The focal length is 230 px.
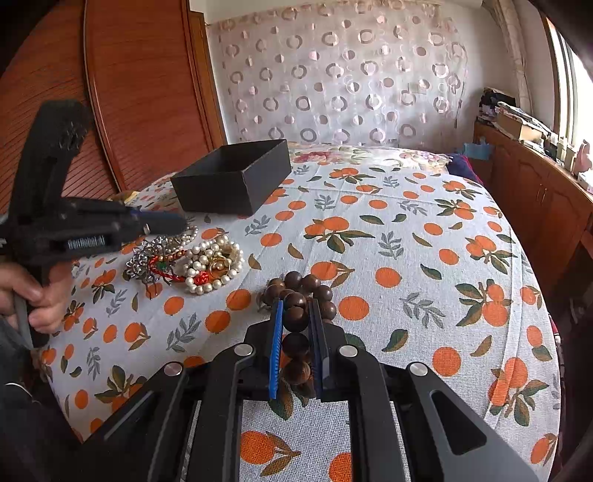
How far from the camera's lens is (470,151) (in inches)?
46.77

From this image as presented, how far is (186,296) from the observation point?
7.12 inches

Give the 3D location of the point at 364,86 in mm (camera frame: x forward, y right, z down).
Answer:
(1519, 596, -1398)

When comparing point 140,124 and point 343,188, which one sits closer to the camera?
point 343,188

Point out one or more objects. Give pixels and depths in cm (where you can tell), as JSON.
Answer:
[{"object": "bedspread", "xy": [407, 237], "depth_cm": 20.0}, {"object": "wooden bead bracelet", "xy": [296, 315]}]

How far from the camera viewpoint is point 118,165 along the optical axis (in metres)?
0.72

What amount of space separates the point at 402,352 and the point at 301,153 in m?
1.30

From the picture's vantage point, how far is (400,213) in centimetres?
23.1

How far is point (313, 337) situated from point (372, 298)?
85 mm

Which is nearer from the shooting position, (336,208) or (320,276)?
(320,276)

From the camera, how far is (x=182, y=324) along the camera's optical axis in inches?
6.23

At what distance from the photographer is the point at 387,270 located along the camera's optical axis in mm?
173

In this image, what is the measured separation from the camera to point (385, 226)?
217 millimetres

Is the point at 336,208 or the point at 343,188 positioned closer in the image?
the point at 336,208

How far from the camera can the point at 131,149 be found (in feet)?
2.53

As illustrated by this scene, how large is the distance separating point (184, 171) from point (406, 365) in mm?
339

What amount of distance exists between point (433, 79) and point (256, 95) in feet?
5.36

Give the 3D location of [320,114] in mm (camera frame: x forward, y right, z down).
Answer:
(1816, 227, -1236)
